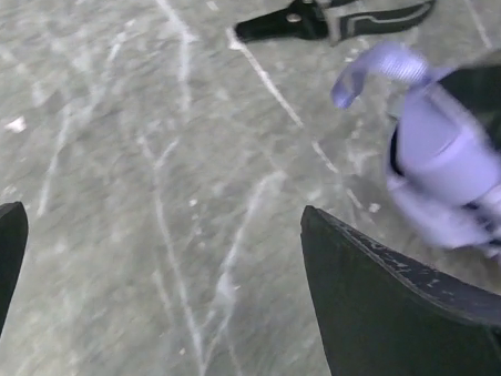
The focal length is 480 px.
> hmm, the pliers seen at <335, 12>... left of my hand or right? Reply in plain English.
My answer: right.
> How much further along its pointing direction must the tool tip go to reach the level of the pliers seen at <335, 12>? Reply in plain English.
Close to 10.2 in.
